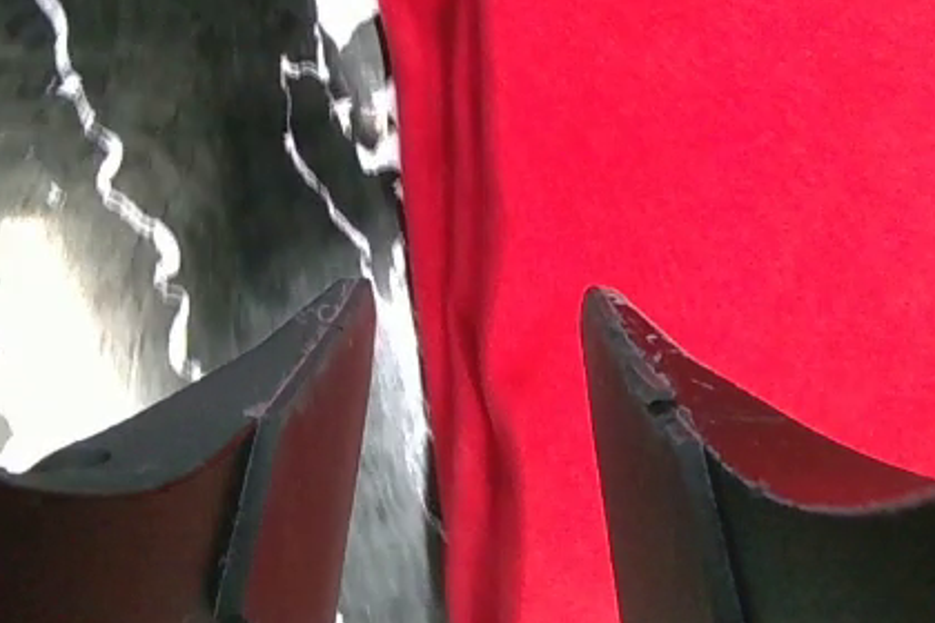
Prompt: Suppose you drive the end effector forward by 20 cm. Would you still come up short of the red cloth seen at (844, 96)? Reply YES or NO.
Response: NO

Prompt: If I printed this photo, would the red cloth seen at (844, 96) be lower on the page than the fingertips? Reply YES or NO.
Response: NO.

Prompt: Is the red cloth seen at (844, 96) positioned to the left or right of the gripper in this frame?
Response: For the red cloth seen at (844, 96), it's right.

